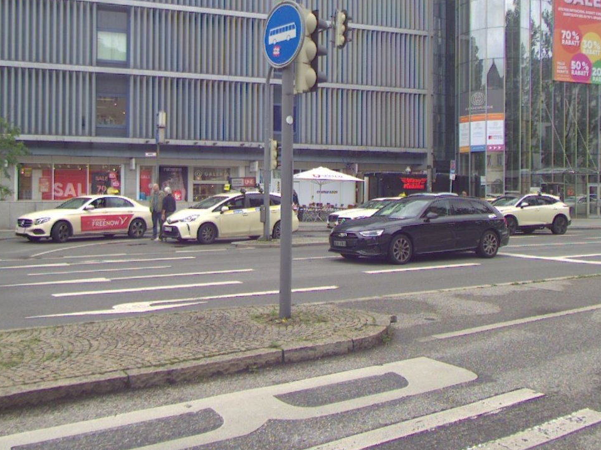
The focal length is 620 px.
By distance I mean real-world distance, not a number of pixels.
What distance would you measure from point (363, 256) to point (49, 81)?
27.0 metres

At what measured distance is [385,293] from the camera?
8.25 meters

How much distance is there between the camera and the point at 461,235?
14823 mm

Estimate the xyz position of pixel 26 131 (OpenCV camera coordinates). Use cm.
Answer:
(-1542, -504, 3297)

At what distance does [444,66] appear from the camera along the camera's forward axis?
45512 mm

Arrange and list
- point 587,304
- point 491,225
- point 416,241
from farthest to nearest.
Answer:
point 491,225, point 416,241, point 587,304

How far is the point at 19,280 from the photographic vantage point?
9.72 metres

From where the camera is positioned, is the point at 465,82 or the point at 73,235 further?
the point at 465,82

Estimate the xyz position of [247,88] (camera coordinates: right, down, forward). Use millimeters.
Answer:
(-3405, -8296, 38511)

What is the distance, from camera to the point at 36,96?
110 feet

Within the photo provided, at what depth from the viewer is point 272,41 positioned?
6232 millimetres

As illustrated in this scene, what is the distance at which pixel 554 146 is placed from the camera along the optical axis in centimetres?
4217

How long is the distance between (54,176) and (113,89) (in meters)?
6.46

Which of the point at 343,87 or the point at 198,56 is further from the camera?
the point at 343,87

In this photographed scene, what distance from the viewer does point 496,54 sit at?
39801 mm

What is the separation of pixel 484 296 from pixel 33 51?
32.6 m

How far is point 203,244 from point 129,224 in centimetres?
496

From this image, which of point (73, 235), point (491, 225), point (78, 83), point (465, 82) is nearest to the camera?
point (491, 225)

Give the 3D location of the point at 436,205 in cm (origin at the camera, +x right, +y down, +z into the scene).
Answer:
(319, -47, 1520)

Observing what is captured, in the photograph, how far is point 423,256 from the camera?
14011mm

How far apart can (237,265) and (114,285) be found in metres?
3.30

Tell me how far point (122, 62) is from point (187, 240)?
2108 centimetres

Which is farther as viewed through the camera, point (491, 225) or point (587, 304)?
point (491, 225)
